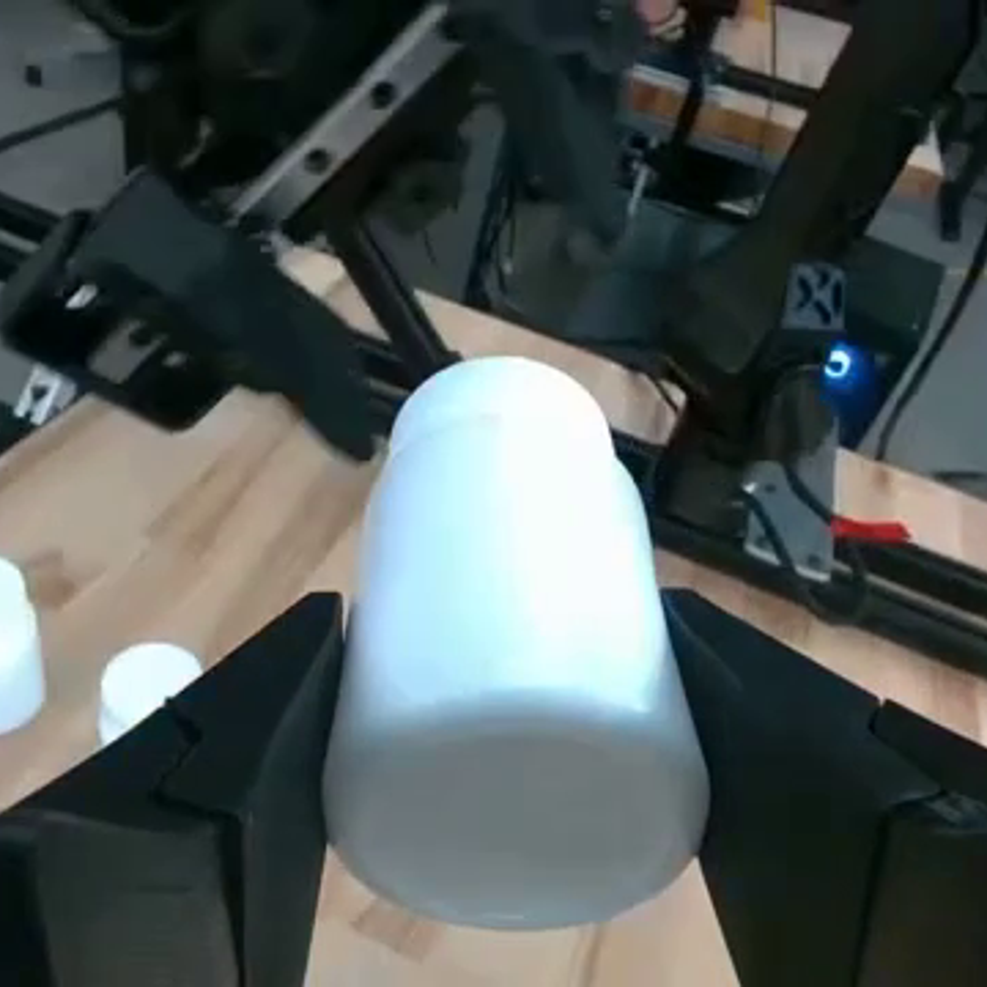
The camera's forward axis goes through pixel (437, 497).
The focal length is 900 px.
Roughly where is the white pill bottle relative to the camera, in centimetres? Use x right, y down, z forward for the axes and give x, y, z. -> (0.8, 2.6, 8.0)
